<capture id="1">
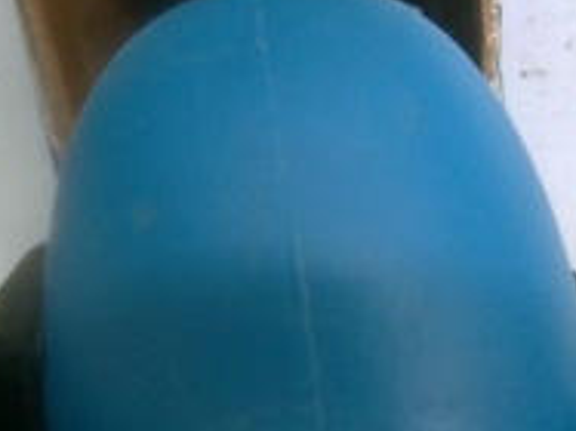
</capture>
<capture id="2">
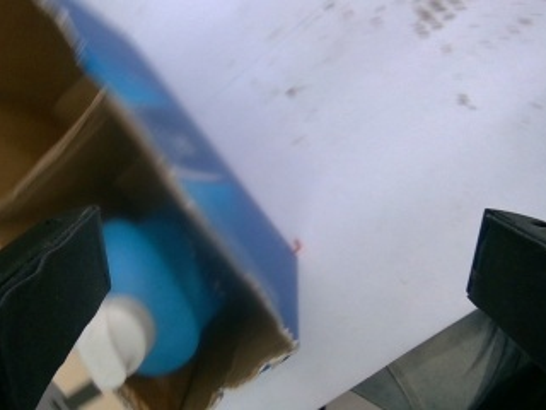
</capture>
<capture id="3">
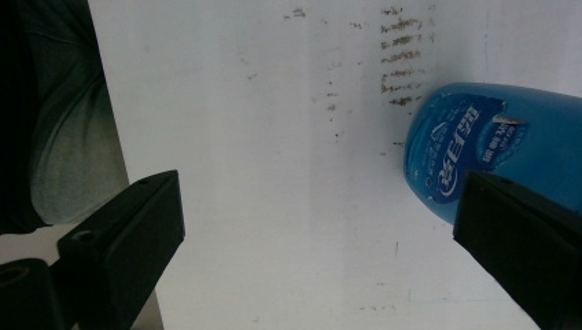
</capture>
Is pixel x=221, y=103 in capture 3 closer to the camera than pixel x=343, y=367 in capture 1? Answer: No.
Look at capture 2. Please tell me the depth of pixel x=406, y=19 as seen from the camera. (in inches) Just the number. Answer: 12.2
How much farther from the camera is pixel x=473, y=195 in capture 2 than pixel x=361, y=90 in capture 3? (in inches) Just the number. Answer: 3.8
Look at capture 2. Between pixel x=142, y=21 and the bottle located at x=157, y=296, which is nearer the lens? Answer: bottle located at x=157, y=296
